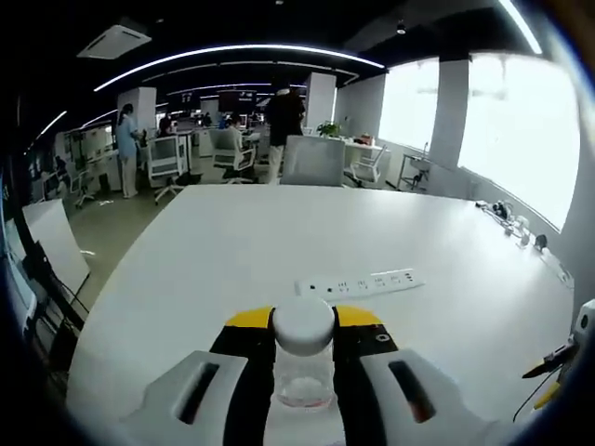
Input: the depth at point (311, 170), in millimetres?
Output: 1424 mm
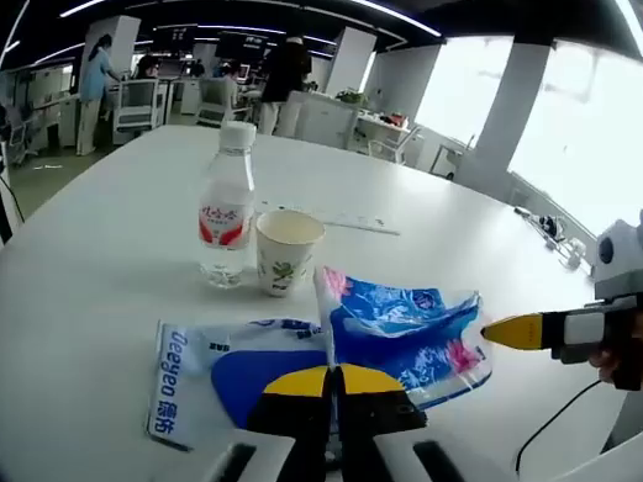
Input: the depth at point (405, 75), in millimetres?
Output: 4421 mm
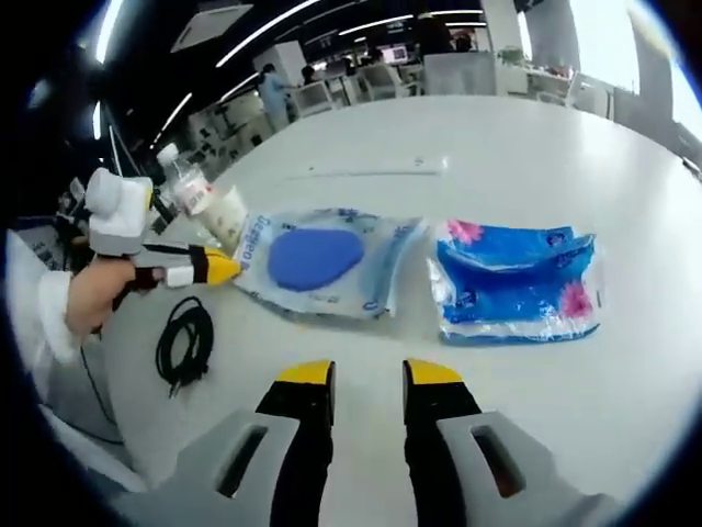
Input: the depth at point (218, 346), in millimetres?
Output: 186 mm
